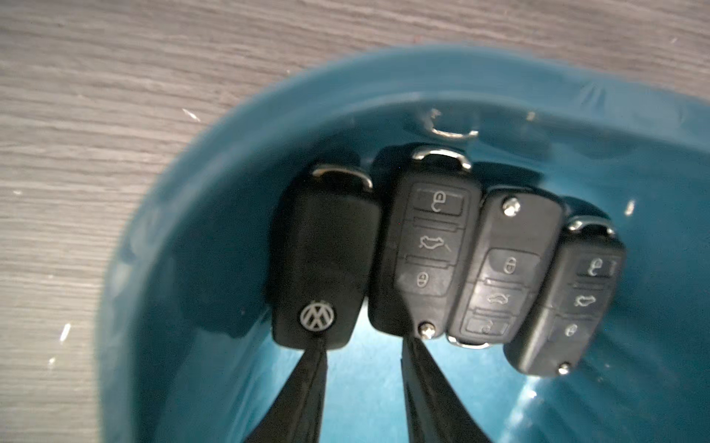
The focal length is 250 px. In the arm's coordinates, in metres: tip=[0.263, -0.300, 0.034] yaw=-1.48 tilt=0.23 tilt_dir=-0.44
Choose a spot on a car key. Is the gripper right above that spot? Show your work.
Car key: at (326, 260)
Spot straight below the gripper: (355, 323)
Gap right in the image ≈ -0.012 m
Gap up in the image ≈ 0.036 m
Image right, in the arm's axes = (cos(yaw), sin(yaw)) = (cos(-1.48), sin(-1.48)) = (0.091, -0.996)
Image up, in the arm's axes = (-sin(yaw), cos(yaw)) = (0.996, 0.091)
Move = gap right × image right + gap up × image up = -0.012 × (0.091, -0.996) + 0.036 × (0.996, 0.091) = (0.035, 0.015) m
Goal = tip + move = (0.263, -0.300) + (0.035, 0.015) = (0.298, -0.285) m
Distance to move = √(0.035² + 0.015²) = 0.038 m
Lined up (within 0.02 m)? 0.038 ≥ 0.02, so no
